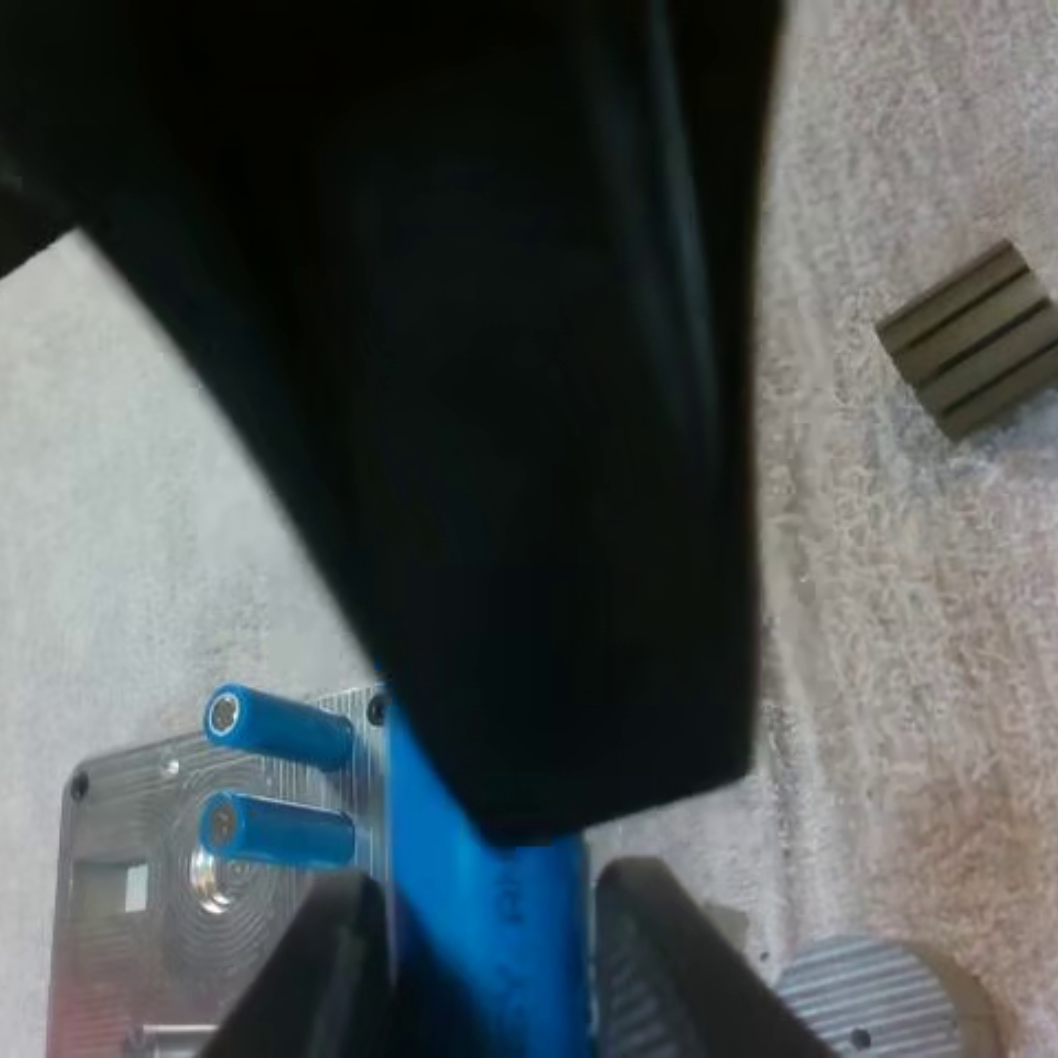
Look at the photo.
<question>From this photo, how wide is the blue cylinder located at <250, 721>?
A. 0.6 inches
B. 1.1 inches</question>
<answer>A.</answer>
